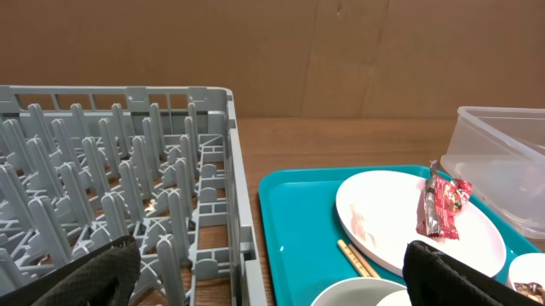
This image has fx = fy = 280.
- finger-to-plate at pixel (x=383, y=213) gap: 30.3 cm.
